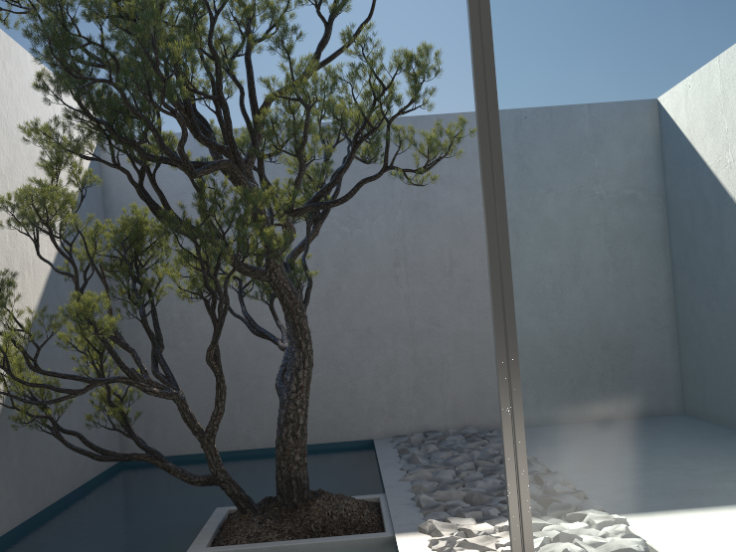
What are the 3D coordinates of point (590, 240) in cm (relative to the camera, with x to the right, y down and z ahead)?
(43, -7, 172)

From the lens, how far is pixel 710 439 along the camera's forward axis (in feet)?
5.59

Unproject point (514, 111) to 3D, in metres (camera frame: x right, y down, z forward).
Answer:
(0.29, -0.32, 1.73)

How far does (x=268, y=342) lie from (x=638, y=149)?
6017 millimetres

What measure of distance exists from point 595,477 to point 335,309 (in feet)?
19.4

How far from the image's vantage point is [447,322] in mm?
7576

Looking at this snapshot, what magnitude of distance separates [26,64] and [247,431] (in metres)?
3.39

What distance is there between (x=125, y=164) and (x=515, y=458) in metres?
6.47

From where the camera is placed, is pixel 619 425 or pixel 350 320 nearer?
pixel 619 425

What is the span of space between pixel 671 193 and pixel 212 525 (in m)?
3.64

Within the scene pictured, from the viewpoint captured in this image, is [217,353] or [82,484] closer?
[217,353]

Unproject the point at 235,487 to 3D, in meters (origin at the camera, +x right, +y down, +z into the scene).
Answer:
(-0.69, 1.10, 4.55)

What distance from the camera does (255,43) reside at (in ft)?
13.0

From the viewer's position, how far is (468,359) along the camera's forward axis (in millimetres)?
7564

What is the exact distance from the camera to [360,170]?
7.62 meters

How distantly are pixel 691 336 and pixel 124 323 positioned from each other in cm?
640

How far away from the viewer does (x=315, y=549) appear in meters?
4.19

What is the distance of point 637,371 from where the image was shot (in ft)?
5.61

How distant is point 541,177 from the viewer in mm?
1723

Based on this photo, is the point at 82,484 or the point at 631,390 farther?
the point at 82,484

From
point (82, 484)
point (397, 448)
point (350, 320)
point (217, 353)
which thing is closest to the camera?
point (217, 353)

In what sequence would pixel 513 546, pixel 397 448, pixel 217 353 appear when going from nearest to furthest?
pixel 513 546
pixel 217 353
pixel 397 448

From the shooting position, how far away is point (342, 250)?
24.9 feet
